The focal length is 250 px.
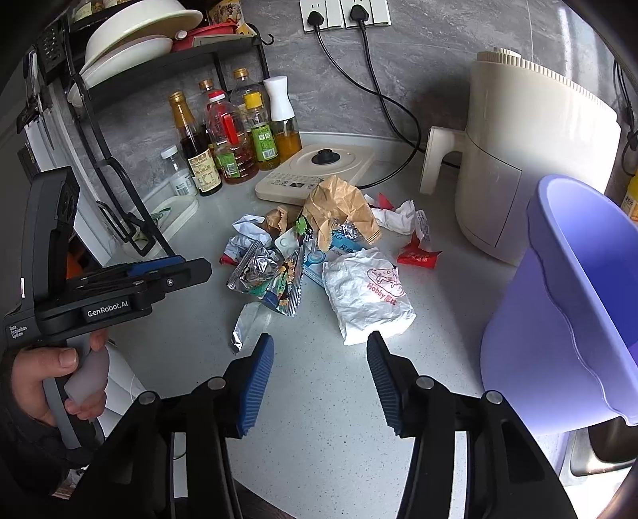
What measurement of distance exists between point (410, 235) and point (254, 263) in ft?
0.680

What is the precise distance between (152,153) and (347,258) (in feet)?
1.689

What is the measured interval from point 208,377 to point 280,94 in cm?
51.3

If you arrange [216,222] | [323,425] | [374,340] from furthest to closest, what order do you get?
[216,222], [323,425], [374,340]

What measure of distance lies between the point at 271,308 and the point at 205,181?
378 mm

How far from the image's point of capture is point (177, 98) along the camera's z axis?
32.4cm

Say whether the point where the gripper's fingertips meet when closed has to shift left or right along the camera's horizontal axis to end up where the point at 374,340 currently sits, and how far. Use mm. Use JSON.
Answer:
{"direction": "right", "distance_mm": 24}

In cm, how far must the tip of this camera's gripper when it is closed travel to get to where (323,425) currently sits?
11.1

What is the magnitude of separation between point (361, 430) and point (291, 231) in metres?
0.240

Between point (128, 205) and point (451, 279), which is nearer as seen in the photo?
point (451, 279)

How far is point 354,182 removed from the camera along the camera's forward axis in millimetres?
386

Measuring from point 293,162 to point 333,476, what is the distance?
50.4 cm

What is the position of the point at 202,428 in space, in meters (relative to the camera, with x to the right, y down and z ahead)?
(-0.033, 0.043, 0.053)

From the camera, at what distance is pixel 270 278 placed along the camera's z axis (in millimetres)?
240

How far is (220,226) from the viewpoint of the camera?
0.398m

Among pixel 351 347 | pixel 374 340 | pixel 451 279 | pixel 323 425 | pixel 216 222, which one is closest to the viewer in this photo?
pixel 374 340

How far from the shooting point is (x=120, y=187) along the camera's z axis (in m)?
0.377

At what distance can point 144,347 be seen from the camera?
259 millimetres

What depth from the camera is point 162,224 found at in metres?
0.410

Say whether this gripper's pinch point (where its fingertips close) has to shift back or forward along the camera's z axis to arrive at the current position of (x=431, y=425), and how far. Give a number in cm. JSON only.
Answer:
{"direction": "back", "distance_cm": 7.5}

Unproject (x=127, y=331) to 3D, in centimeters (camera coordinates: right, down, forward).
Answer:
(-29.1, 8.7, 28.0)

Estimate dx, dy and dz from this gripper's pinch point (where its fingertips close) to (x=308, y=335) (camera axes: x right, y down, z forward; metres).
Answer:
(-0.012, 0.027, 0.117)

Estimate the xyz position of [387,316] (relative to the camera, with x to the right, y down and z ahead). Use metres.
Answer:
(0.064, 0.040, 0.221)

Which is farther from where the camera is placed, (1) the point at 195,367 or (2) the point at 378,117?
(2) the point at 378,117

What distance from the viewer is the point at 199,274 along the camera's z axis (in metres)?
0.169

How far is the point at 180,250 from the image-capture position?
37.6 centimetres

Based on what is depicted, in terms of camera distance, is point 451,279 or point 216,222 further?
point 216,222
